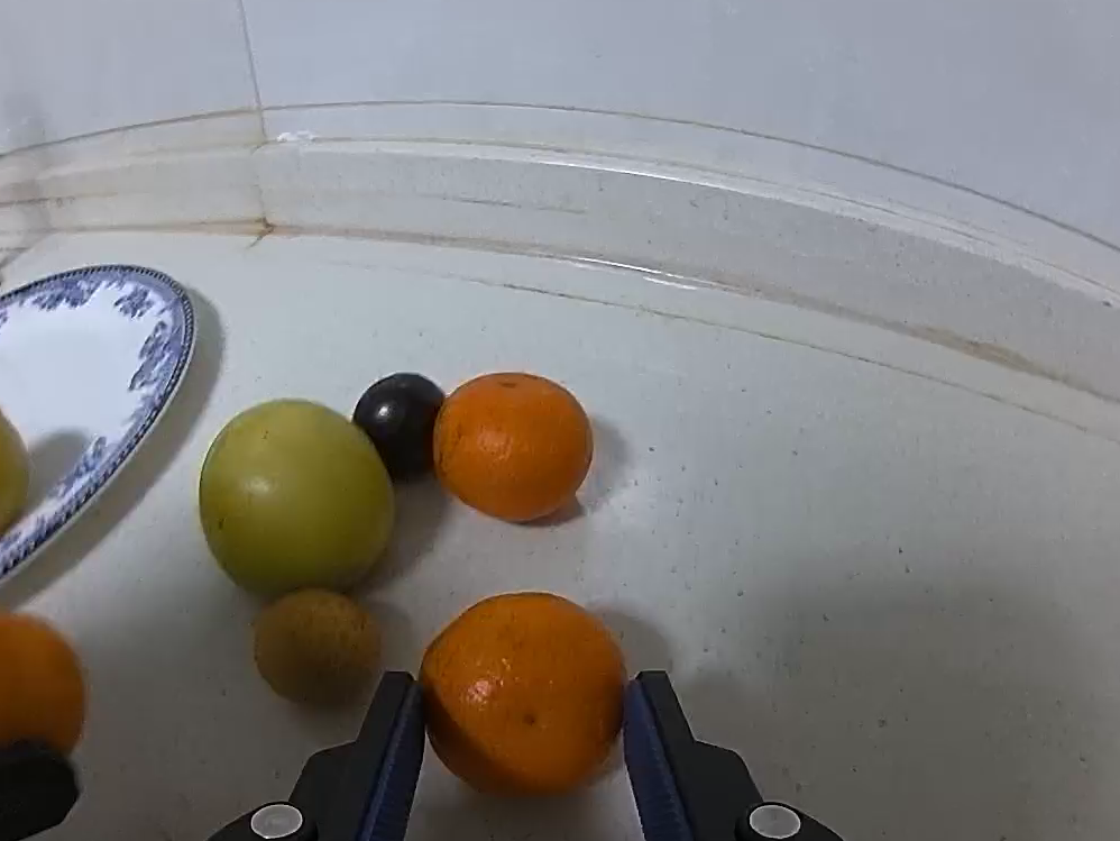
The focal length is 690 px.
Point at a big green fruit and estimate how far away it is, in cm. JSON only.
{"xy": [297, 495], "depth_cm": 14.6}
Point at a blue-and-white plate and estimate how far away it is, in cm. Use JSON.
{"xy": [79, 353], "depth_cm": 25.1}
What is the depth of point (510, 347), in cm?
24.1
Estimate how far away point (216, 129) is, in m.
0.299
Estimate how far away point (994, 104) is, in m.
0.176
